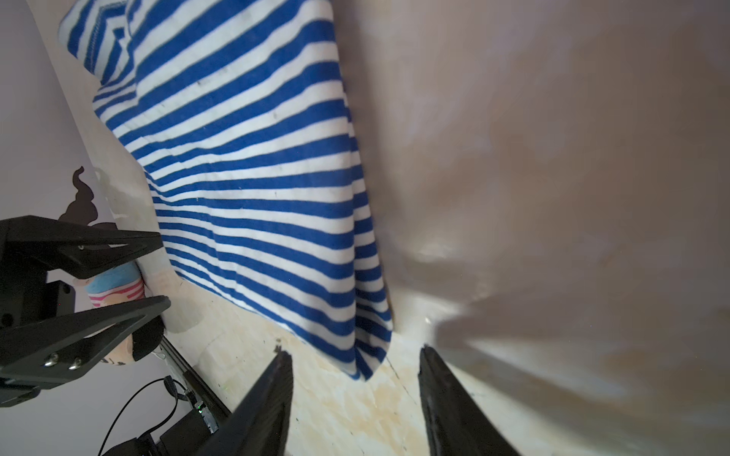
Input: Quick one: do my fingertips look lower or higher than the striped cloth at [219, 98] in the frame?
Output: lower
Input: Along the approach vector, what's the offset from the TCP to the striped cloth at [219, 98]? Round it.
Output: 4 cm
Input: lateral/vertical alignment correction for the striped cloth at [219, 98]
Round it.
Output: 5 cm to the left and 8 cm up
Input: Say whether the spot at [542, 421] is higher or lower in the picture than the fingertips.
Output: lower
